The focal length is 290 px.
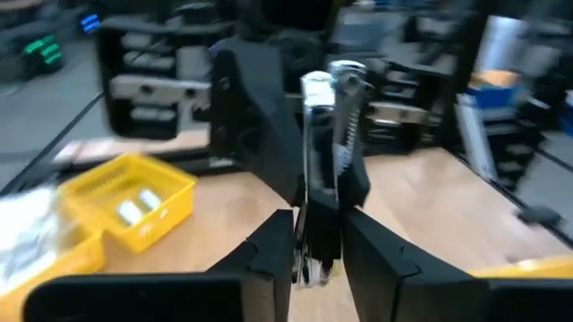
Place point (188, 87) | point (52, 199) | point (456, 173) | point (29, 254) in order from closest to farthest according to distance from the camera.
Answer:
point (188, 87)
point (29, 254)
point (52, 199)
point (456, 173)

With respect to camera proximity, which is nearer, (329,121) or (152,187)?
(329,121)

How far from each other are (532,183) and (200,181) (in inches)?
72.36

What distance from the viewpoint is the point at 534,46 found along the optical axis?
314.4cm

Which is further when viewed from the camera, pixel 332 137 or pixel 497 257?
pixel 497 257

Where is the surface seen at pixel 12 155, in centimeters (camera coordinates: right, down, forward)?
(-206.3, -6.5, 214.7)

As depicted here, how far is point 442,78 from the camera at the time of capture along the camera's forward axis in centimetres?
17.1

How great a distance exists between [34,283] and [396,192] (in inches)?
17.87

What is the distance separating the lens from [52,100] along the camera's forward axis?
9.902ft

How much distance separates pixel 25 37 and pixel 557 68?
15.728ft

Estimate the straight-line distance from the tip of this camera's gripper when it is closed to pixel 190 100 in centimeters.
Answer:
9.4

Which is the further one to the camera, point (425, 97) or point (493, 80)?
point (493, 80)

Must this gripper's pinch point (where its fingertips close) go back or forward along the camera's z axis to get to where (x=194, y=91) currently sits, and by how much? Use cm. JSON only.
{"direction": "forward", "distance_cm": 4.2}

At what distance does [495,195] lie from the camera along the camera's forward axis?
17.55 inches

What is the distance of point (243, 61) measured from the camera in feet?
0.421

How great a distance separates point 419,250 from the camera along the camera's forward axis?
0.230ft

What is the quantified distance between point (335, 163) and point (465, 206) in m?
0.414

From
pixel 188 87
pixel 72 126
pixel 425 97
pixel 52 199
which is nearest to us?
pixel 188 87

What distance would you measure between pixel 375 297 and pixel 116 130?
0.146 meters

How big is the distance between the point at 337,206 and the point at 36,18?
5.375 m

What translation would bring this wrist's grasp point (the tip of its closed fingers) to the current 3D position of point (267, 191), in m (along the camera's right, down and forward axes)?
(-0.044, 0.025, 0.349)

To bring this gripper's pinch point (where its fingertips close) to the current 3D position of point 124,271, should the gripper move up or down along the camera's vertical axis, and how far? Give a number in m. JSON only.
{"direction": "down", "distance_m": 0.108}

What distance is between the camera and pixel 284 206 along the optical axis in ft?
1.413

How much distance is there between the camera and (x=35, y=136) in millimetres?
2383

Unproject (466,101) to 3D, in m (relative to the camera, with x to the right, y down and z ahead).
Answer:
(0.312, -0.110, 0.507)

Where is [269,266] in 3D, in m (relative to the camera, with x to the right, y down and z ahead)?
(-0.004, 0.022, 0.062)

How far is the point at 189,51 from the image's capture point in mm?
153
